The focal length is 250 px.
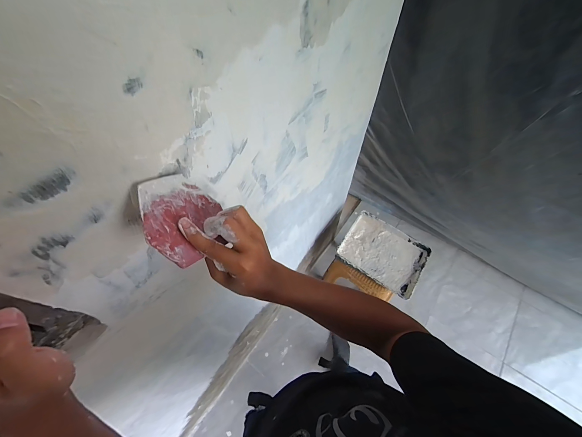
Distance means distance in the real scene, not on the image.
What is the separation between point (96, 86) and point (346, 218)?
5.632ft

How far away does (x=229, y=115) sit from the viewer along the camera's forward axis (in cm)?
34.3

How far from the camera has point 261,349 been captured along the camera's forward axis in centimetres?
135.6

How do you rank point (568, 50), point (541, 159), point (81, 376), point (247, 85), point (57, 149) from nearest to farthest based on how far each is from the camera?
point (57, 149) → point (247, 85) → point (81, 376) → point (568, 50) → point (541, 159)

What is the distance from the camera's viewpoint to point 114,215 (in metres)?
0.28

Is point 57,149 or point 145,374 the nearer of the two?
point 57,149

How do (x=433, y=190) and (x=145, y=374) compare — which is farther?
(x=433, y=190)

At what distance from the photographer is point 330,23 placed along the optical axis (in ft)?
1.38

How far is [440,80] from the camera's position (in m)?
0.80

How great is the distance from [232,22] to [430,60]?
0.78 meters

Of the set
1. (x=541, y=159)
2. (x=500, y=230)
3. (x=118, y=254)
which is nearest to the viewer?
(x=118, y=254)

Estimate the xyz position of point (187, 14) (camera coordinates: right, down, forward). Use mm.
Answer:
(-97, -190, 235)

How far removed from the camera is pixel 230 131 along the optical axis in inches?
14.22

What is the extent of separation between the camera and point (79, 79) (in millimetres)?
194

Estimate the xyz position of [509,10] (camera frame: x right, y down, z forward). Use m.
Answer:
(0.483, -0.460, 0.557)

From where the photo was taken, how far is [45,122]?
0.19m

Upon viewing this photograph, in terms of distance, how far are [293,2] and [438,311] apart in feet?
5.21

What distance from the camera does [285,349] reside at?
135.3cm

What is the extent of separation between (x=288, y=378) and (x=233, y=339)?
1.785 feet

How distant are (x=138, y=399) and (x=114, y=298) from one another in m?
0.38

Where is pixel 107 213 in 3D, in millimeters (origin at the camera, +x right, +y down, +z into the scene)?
(-197, -5, 270)

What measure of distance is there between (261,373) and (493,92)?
4.862 ft
